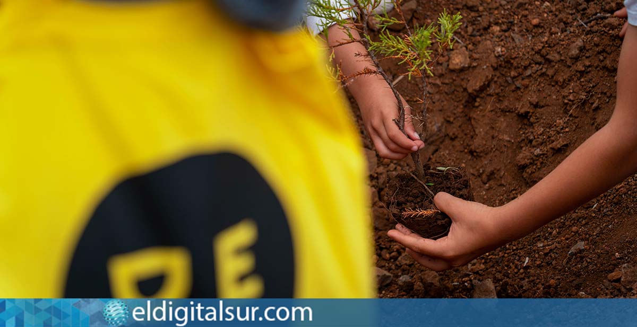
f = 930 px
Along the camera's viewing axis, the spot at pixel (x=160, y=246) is 83 cm out.
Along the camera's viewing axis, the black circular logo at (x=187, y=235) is 83 cm out.
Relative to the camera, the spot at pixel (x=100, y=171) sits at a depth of 82 cm.
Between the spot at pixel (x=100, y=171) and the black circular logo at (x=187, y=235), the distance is 9 cm.
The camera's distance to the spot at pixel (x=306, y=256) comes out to 86 cm.
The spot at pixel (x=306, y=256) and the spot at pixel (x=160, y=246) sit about 13 cm from each other.
